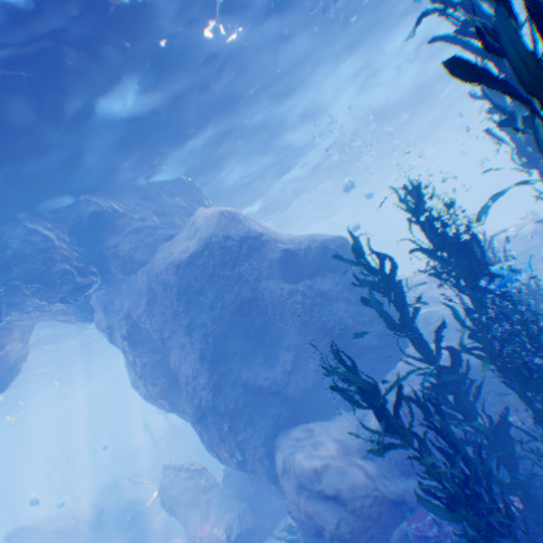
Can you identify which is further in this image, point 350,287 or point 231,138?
point 231,138

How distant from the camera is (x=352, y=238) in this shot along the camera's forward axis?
696cm

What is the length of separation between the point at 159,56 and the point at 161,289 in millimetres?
6131

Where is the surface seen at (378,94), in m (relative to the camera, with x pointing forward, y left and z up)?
(22.24, -5.06, 8.55)

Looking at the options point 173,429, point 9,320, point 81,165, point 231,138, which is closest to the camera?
point 81,165

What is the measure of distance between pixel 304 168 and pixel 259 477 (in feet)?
59.9

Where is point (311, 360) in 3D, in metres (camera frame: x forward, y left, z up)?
(12.28, -1.11, -2.67)

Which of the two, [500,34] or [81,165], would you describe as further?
[81,165]

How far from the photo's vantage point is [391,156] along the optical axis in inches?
1577

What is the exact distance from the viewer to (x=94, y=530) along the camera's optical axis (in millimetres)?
22075

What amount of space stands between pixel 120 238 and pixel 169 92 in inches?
178

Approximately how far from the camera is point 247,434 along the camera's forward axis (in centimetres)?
1195

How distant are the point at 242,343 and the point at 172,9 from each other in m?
8.47

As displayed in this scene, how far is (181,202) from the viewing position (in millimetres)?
15478

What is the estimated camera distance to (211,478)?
51.3 feet

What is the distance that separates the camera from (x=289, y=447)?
440 inches

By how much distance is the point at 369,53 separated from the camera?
17306 mm

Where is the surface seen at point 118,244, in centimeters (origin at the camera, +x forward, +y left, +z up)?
(1285, 489, 82)

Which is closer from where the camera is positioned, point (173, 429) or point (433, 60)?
point (433, 60)

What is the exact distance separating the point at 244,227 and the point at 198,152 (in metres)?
4.93

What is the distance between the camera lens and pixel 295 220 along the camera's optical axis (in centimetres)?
3961

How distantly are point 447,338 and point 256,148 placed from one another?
428 inches

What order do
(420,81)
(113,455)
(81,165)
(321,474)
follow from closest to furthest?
(321,474) → (81,165) → (420,81) → (113,455)
